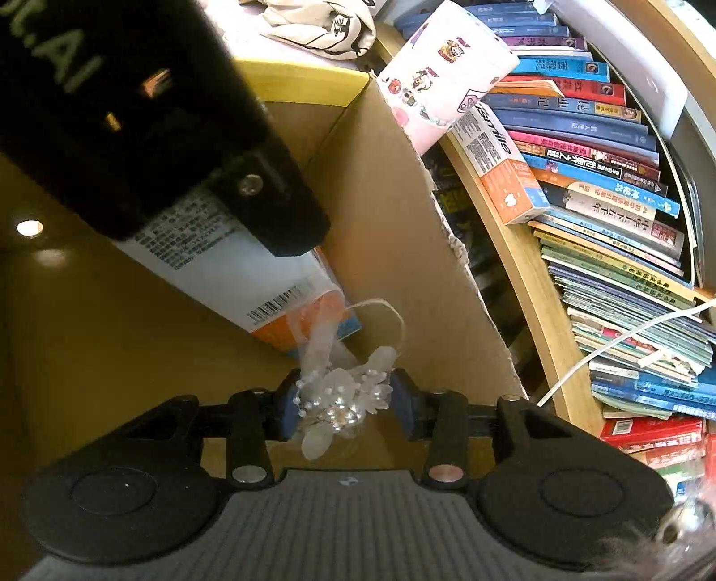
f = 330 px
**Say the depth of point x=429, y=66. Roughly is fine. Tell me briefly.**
About 8 inches.

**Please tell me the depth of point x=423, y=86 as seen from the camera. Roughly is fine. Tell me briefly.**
About 9 inches from the camera.

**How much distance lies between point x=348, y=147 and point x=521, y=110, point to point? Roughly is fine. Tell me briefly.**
My estimate is 11 inches.

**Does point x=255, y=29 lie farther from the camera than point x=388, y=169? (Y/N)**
Y.

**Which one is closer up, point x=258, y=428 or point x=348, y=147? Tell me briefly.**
Point x=258, y=428.

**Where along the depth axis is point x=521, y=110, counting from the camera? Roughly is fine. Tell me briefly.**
12 inches from the camera.

